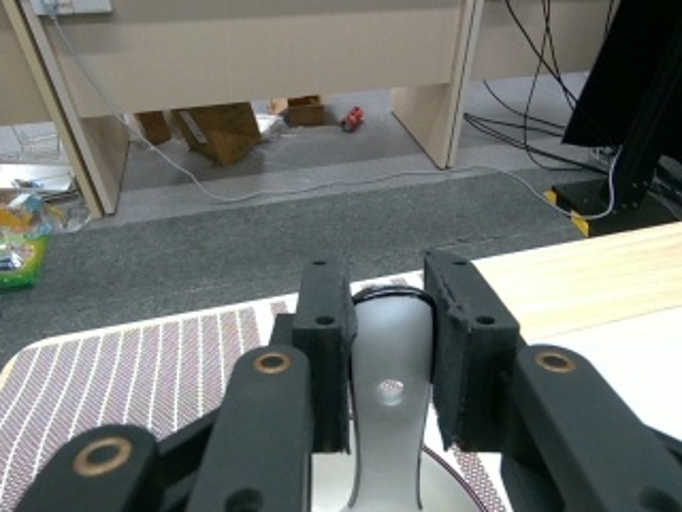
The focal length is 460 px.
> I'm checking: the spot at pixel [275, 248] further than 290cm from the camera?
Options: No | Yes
No
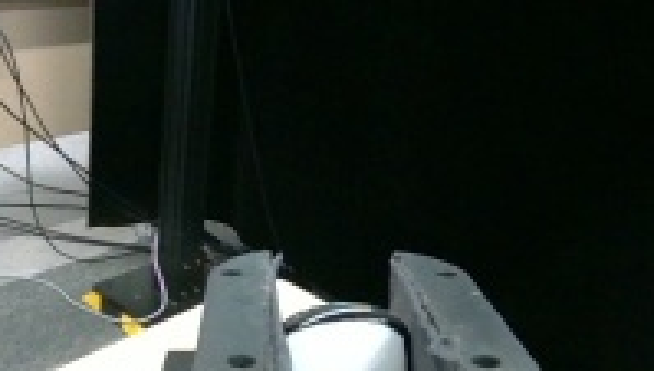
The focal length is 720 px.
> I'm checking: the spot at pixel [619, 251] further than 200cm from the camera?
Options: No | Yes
No
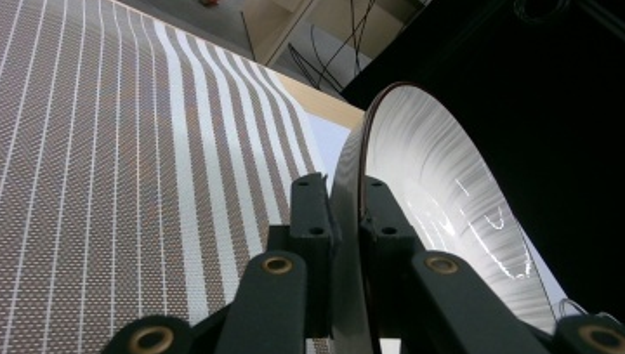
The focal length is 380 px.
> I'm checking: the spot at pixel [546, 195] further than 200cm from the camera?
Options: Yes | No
No
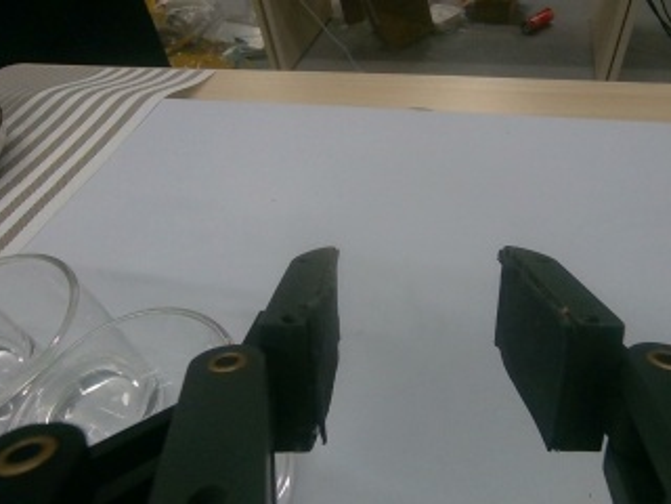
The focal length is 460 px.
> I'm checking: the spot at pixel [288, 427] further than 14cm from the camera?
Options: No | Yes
No
